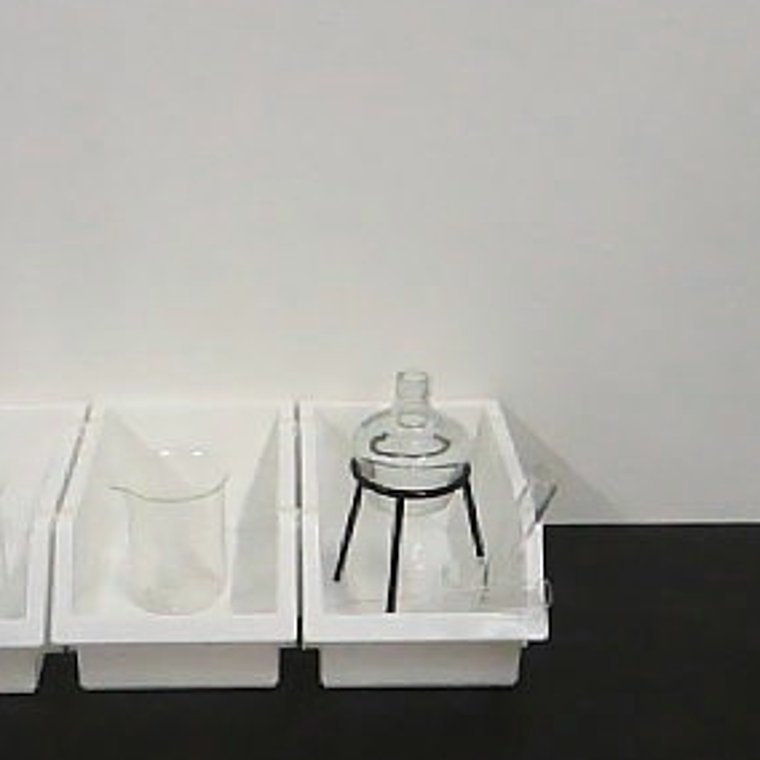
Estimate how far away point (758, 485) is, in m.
1.05
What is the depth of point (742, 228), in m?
0.97
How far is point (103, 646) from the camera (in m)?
0.84
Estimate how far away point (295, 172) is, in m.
0.94
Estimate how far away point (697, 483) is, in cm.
104.8
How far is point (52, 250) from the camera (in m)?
0.96
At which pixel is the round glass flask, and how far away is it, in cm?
(408, 469), 89.4 cm
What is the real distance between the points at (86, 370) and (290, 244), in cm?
18.2
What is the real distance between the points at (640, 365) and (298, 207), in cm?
28.7
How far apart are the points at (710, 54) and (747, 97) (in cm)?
4.3
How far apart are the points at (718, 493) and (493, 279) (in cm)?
26.2
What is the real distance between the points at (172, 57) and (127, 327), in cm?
20.1
